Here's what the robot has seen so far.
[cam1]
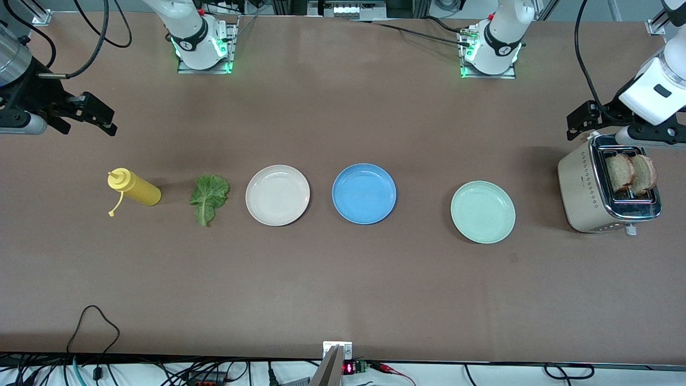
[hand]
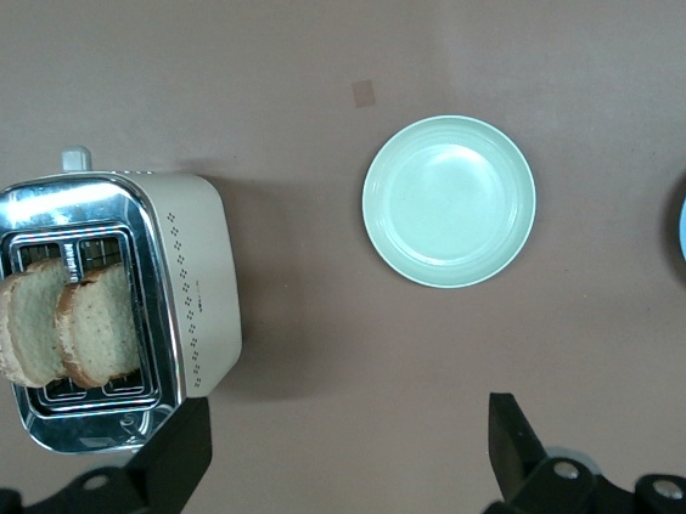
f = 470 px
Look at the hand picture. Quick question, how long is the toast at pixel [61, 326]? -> Roughly 96 millimeters.
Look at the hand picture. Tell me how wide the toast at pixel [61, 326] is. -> About 66 millimeters across.
